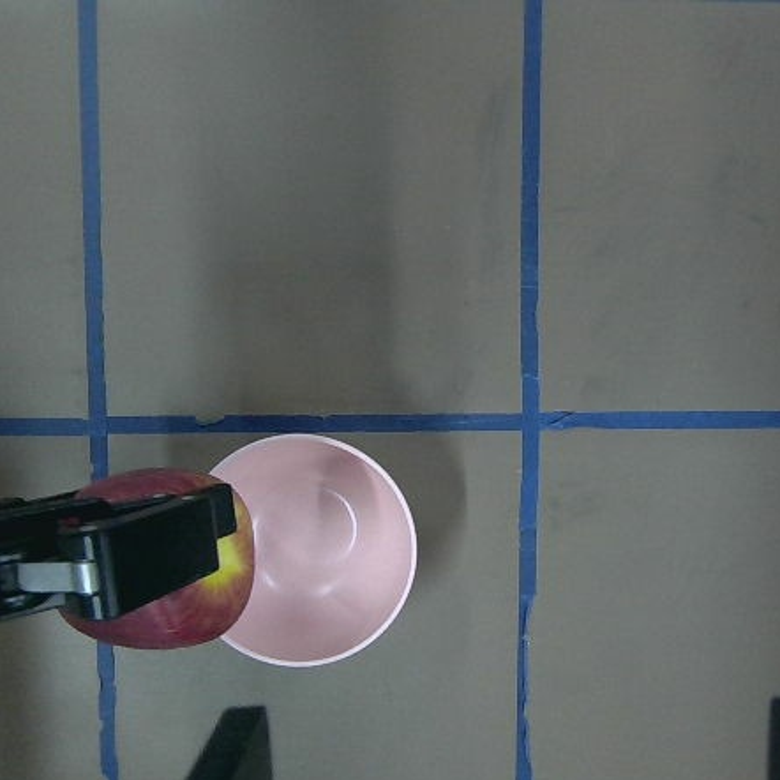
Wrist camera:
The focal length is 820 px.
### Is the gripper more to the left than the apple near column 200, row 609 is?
Nope.

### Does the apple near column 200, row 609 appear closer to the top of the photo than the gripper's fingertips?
Yep.

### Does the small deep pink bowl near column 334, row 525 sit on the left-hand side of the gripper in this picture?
Yep.

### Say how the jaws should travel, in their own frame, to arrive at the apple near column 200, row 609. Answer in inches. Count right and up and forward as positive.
-4.6, -1.4, 6.7

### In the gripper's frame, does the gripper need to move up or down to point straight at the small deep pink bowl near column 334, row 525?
down

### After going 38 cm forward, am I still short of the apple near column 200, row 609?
Nope.

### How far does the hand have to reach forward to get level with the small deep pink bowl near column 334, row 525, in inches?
12.1

